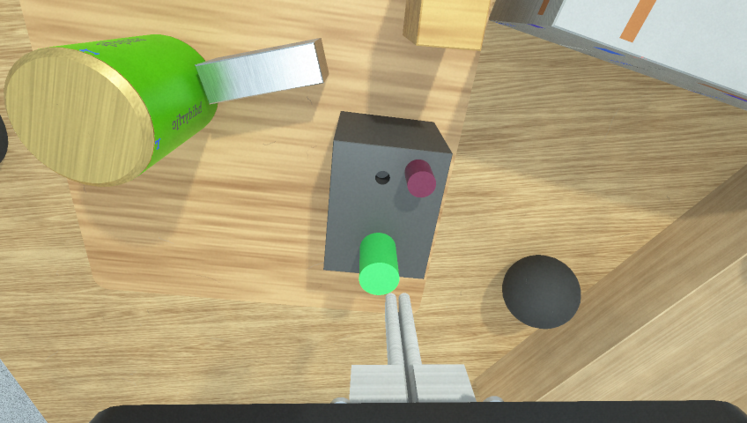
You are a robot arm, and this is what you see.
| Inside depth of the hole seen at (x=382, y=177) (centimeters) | 1.1 |
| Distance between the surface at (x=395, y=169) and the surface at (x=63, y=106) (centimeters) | 18.1 |
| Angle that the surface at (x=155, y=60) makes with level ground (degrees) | 90 |
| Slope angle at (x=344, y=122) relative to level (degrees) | 90 |
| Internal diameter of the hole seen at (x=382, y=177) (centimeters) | 1.0 |
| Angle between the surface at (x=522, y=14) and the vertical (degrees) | 0 |
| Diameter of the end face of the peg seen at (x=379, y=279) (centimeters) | 2.6 |
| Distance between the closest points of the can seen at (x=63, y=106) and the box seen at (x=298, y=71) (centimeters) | 0.5 |
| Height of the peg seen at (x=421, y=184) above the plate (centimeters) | 2.0 |
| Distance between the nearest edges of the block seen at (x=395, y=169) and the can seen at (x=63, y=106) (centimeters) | 9.4 |
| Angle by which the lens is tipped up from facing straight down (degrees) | 28 |
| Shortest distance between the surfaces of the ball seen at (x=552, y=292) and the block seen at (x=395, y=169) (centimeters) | 9.3 |
